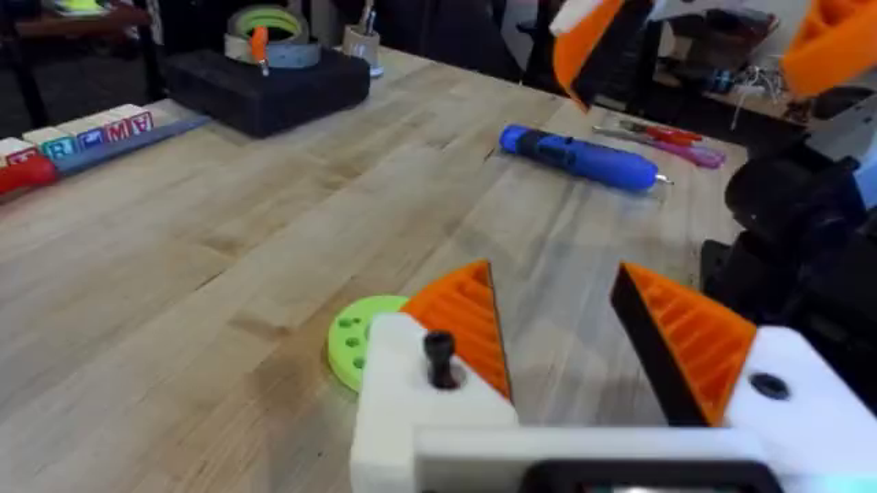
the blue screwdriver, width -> Close to 1.7 inches.
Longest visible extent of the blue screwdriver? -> Somewhere around 9.4 inches.
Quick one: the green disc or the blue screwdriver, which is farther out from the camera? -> The blue screwdriver sits farther back.
